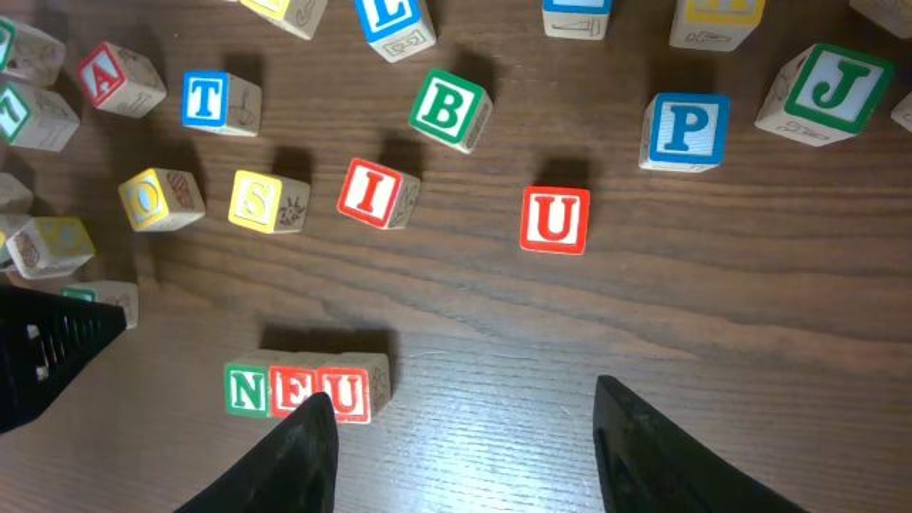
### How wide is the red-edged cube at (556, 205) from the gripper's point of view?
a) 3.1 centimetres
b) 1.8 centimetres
a)

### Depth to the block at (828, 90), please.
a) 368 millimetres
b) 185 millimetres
b)

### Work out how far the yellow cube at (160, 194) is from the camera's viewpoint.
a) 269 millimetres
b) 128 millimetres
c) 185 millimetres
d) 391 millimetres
a)

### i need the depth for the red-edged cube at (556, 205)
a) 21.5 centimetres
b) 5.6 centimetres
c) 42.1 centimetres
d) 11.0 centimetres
a)

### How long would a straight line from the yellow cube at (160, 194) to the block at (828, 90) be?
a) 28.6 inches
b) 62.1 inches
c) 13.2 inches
c)

